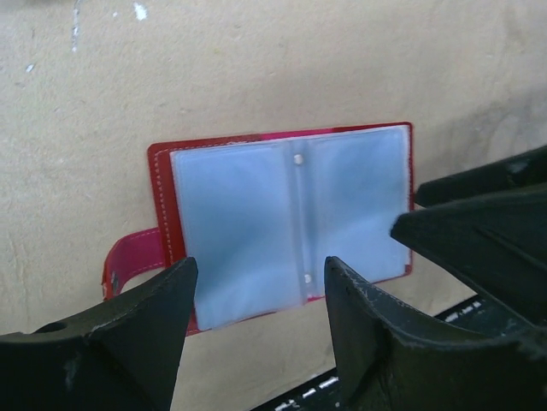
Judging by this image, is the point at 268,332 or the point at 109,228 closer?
the point at 109,228

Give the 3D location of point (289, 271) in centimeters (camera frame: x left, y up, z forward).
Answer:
(-0.7, -3.7, 19.6)

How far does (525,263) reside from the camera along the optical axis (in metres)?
0.130

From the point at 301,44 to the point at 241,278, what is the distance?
0.132 metres

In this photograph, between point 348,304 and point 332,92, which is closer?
point 348,304

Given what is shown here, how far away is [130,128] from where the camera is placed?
15.7 cm

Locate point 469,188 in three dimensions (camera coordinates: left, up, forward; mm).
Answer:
(-109, 11, 187)

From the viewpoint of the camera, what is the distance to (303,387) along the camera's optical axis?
8.67 inches

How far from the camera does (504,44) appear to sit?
23.1 cm

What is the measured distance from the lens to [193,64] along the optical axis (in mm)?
162

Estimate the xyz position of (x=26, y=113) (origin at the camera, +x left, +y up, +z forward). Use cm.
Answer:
(10.9, 4.1, 14.2)

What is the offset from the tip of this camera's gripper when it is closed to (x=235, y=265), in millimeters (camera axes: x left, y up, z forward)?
(15, -6, 33)

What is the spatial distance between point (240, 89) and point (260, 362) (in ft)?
0.529

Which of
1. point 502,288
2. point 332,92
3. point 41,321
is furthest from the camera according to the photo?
point 332,92

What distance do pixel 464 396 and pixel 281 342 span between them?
6.80 inches

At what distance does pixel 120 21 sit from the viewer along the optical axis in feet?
0.486

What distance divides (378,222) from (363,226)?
0.037ft

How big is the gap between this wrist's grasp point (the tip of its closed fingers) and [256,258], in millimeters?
39

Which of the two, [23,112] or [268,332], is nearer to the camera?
[23,112]

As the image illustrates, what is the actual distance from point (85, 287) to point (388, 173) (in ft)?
0.594

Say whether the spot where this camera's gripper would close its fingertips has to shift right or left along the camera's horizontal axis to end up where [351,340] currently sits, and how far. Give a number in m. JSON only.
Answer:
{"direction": "right", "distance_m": 0.030}

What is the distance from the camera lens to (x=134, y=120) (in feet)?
0.516

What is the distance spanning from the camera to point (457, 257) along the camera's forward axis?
0.477ft

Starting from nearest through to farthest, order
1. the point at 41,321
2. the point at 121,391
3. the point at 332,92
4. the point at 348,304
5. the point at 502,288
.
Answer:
the point at 121,391 < the point at 348,304 < the point at 502,288 < the point at 41,321 < the point at 332,92

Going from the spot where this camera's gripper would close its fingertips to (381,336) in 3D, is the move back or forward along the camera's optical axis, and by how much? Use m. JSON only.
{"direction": "back", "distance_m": 0.076}

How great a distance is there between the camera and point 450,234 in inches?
5.68

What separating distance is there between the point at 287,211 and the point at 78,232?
106 millimetres
